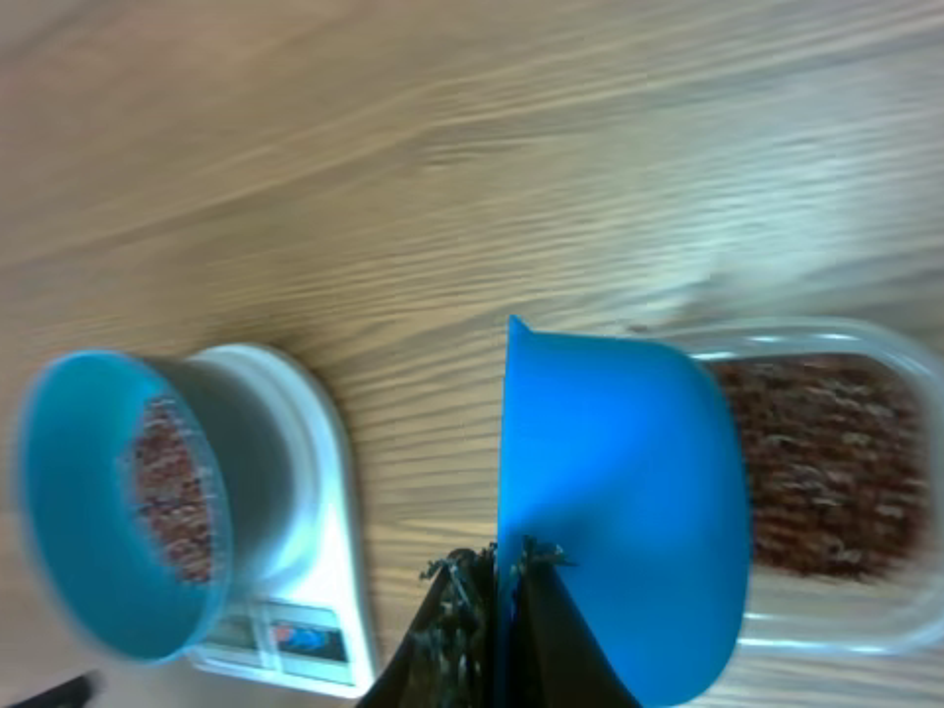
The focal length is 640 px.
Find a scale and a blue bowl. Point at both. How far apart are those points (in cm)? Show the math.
Scale: at (288, 640), depth: about 40.1 cm
Blue bowl: at (148, 612), depth: about 36.7 cm
Offset in the image plane: about 7.6 cm
Depth offset = 40.1 - 36.7 = 3.4 cm
Total distance = sqrt(offset in the image plane^2 + depth offset^2) = sqrt(7.6^2 + 3.4^2) = 8.3 cm
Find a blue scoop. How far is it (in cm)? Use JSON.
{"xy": [596, 512], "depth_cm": 9.7}
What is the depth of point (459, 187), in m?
0.344
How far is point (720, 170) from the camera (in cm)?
29.0
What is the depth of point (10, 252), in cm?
51.7
